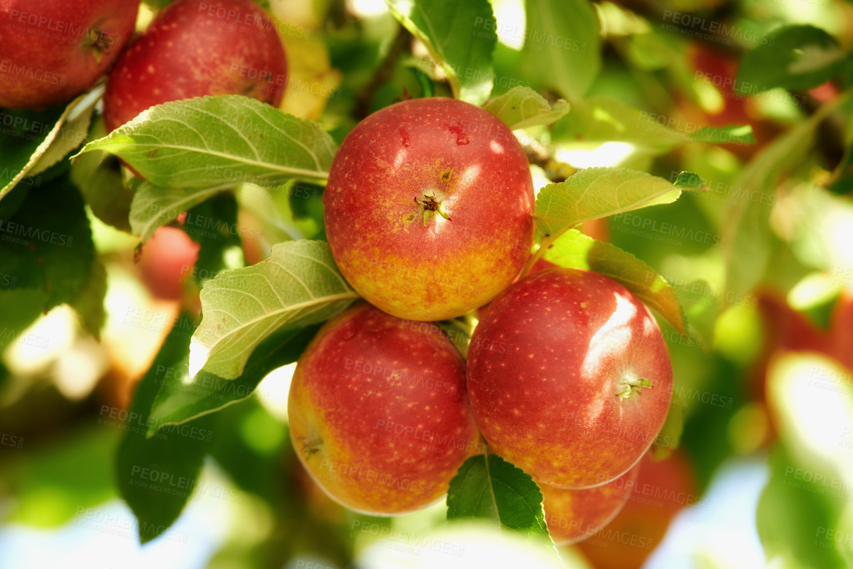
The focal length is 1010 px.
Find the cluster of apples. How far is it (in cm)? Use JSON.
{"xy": [520, 350], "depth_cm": 32.8}
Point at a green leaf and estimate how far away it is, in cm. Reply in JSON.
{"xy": [218, 143], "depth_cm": 34.5}
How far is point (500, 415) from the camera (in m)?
0.331
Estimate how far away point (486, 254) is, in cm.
32.5
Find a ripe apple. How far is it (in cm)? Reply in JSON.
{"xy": [429, 208], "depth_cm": 31.8}
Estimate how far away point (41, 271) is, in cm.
40.4
